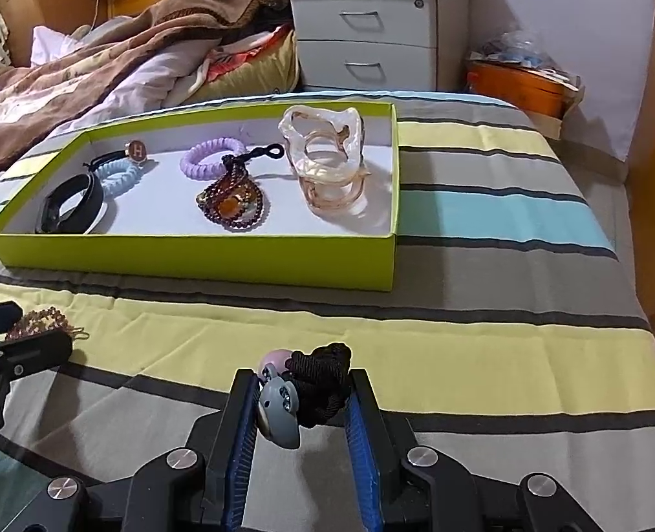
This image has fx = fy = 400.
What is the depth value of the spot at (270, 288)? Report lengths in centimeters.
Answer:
roughly 19.1 cm
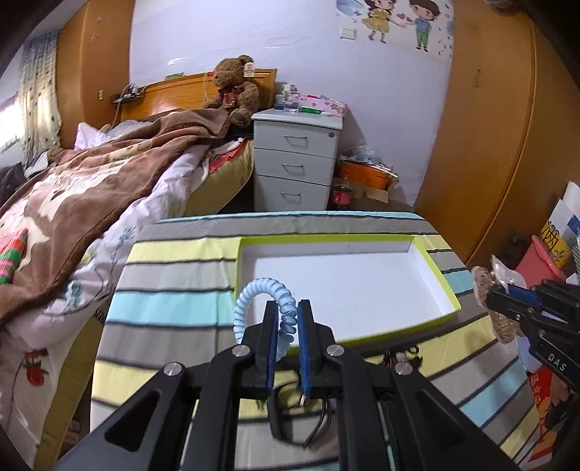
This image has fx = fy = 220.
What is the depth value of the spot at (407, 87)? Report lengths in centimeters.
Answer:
roughly 92.7 cm
